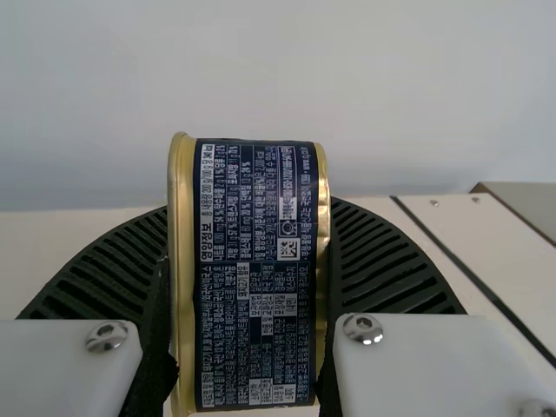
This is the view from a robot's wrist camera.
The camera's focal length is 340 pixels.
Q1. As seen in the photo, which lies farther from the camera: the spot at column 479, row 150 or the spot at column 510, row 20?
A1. spot at column 479, row 150

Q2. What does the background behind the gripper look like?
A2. It is a plain, pale wall or surface.

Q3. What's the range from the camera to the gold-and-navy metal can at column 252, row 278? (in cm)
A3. 10.2

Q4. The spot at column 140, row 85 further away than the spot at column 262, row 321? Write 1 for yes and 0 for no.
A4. 1

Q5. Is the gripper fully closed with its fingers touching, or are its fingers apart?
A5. Its fingers are apart, with an object between them.

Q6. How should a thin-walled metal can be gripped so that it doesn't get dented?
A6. Gently, by its sides

